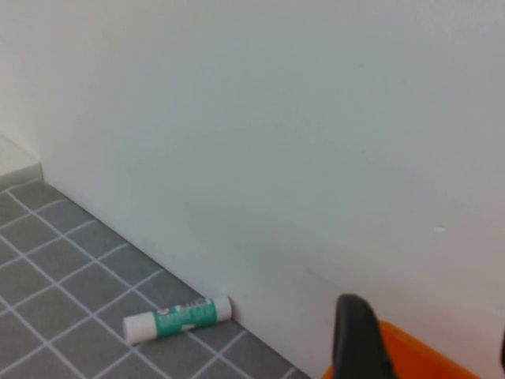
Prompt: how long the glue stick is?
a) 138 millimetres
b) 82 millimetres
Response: b

